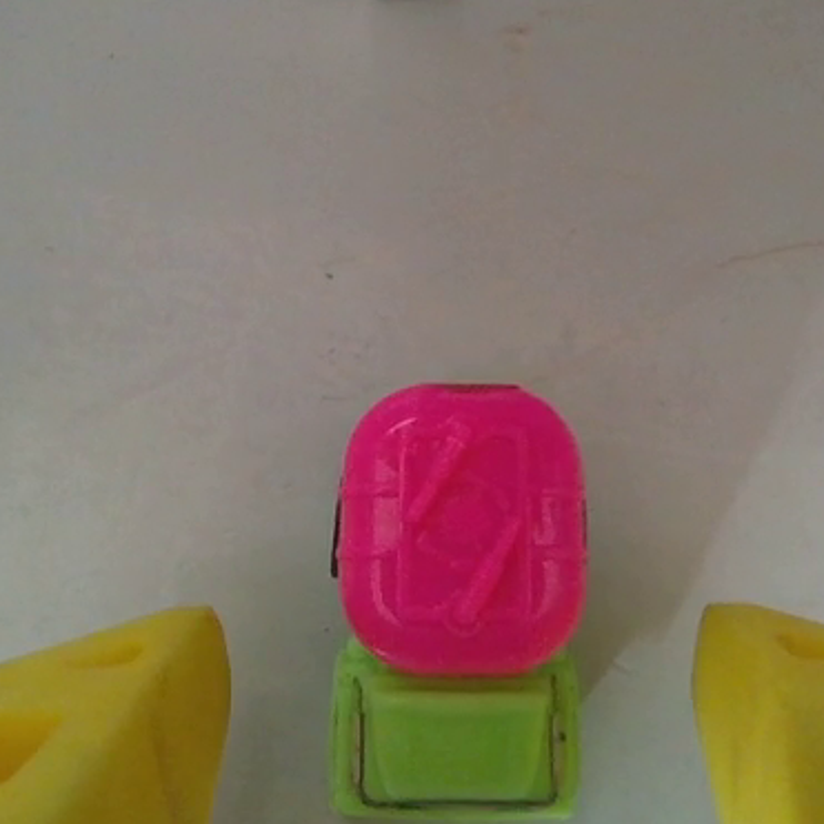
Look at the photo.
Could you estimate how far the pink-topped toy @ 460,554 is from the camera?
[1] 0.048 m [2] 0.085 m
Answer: [2] 0.085 m
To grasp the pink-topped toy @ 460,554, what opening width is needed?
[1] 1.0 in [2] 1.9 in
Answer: [1] 1.0 in
